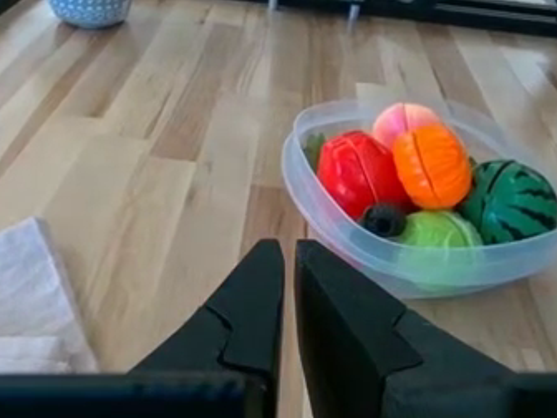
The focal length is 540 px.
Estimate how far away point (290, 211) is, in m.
0.382
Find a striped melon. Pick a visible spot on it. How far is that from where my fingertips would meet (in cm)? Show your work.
Where the fingertips would meet: pixel (298, 270), depth ≈ 11.0 cm
Striped melon: pixel (511, 208), depth ≈ 31.0 cm
Ahead = object depth − fingertip depth = 31.0 − 11.0 = 20.0 cm
Right of the fingertips ≈ 14.3 cm
Down from the fingertips ≈ -0.1 cm
Distance = √(ahead² + right² + down²) = √(20.0² + 14.3² + (-0.1)²) = 24.6 cm
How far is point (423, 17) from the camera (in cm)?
72.5
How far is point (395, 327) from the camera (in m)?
0.069
